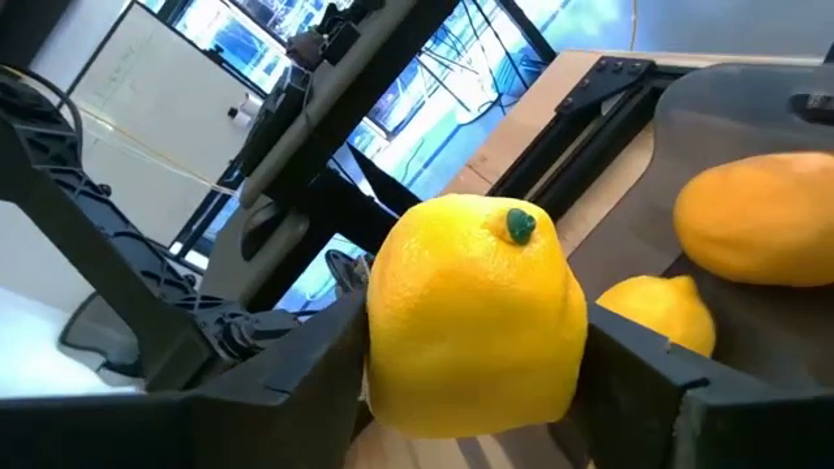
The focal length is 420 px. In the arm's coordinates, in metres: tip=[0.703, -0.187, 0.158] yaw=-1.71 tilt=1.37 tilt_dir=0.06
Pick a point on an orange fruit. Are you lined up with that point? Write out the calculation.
Orange fruit: at (764, 214)
Spot straight below the gripper: (466, 308)
Gap right in the picture ~ 0.079 m
Gap up in the picture ~ 0.059 m
Picture right, in the arm's axes = (cos(yaw), sin(yaw)) = (cos(-1.71), sin(-1.71)) = (-0.139, -0.990)
Picture up, in the arm's axes = (-sin(yaw), cos(yaw)) = (0.990, -0.139)
Move = gap right * picture right + gap up * picture up = 0.079 * (-0.139, -0.990) + 0.059 * (0.990, -0.139) = (0.047, -0.086) m
New position = tip + move = (0.703, -0.187) + (0.047, -0.086) = (0.750, -0.273) m
Distance to move = sqrt(0.047**2 + (-0.086)**2) = 0.098 m
Lined up (within 0.02 m)? 0.098 >= 0.02, so no
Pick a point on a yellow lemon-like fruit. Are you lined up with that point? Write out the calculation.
Yellow lemon-like fruit: at (471, 313)
Spot straight below the gripper: (466, 308)
Gap right in the picture ~ 0.013 m
Gap up in the picture ~ -0.021 m
Picture right, in the arm's axes = (cos(yaw), sin(yaw)) = (cos(-1.71), sin(-1.71)) = (-0.139, -0.990)
Picture up, in the arm's axes = (-sin(yaw), cos(yaw)) = (0.990, -0.139)
Move = gap right * picture right + gap up * picture up = 0.013 * (-0.139, -0.990) + (-0.021) * (0.990, -0.139) = (-0.023, -0.010) m
New position = tip + move = (0.703, -0.187) + (-0.023, -0.010) = (0.680, -0.197) m
Distance to move = sqrt((-0.023)**2 + (-0.010)**2) = 0.025 m
Lined up (within 0.02 m)? 0.025 >= 0.02, so no
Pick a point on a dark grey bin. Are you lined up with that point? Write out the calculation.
Dark grey bin: at (743, 117)
Spot straight below the gripper: (466, 308)
Gap right in the picture ~ 0.104 m
Gap up in the picture ~ 0.115 m
Picture right, in the arm's axes = (cos(yaw), sin(yaw)) = (cos(-1.71), sin(-1.71)) = (-0.139, -0.990)
Picture up, in the arm's axes = (-sin(yaw), cos(yaw)) = (0.990, -0.139)
Move = gap right * picture right + gap up * picture up = 0.104 * (-0.139, -0.990) + 0.115 * (0.990, -0.139) = (0.099, -0.119) m
New position = tip + move = (0.703, -0.187) + (0.099, -0.119) = (0.802, -0.306) m
Distance to move = sqrt(0.099**2 + (-0.119)**2) = 0.155 m
Lined up (within 0.02 m)? 0.155 >= 0.02, so no
